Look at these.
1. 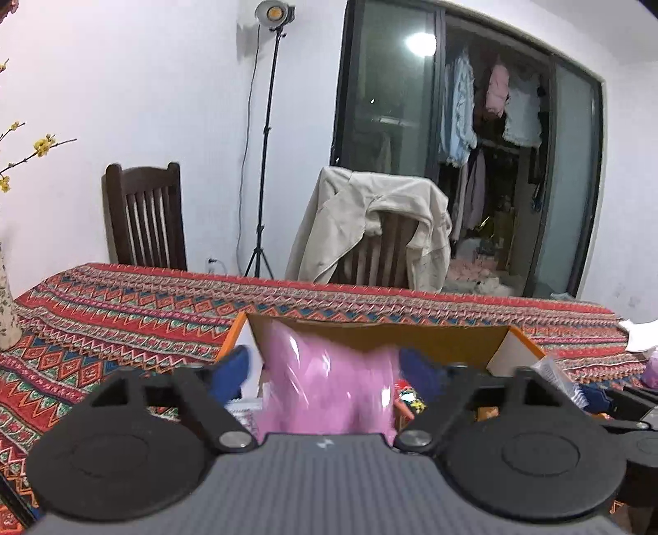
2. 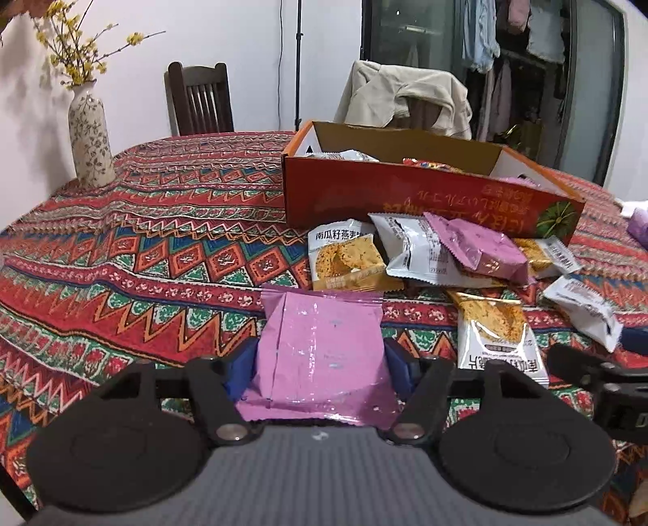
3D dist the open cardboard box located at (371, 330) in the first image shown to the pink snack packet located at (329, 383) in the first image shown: 0.20 meters
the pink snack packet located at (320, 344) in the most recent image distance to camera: 0.14 meters
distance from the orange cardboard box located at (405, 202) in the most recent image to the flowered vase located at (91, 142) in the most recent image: 0.48 meters
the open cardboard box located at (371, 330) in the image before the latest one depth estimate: 0.32 meters
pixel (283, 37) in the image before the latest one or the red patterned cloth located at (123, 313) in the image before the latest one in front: the red patterned cloth located at (123, 313) in the image before the latest one
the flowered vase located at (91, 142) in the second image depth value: 0.36 meters
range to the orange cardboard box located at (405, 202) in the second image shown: 0.26 meters
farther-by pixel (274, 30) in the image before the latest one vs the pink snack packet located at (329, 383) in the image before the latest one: 1.20 meters
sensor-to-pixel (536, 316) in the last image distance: 0.19 meters
